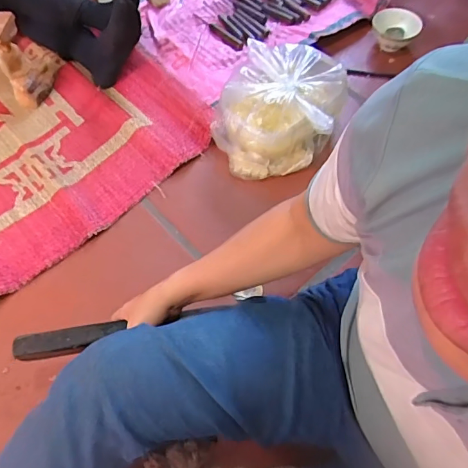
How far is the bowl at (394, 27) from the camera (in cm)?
102.1
